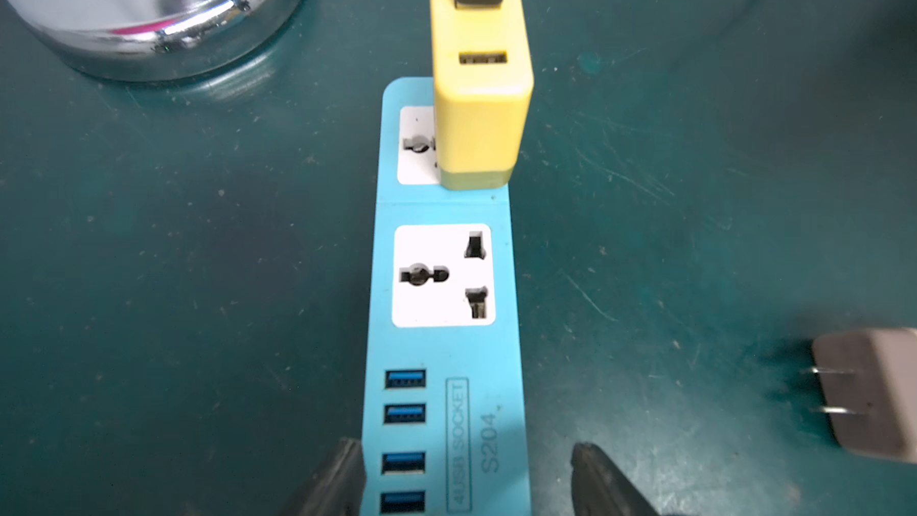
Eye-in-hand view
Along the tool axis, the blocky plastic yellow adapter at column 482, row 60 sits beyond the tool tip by 4.0 cm.
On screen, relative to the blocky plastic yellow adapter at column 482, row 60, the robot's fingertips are lower.
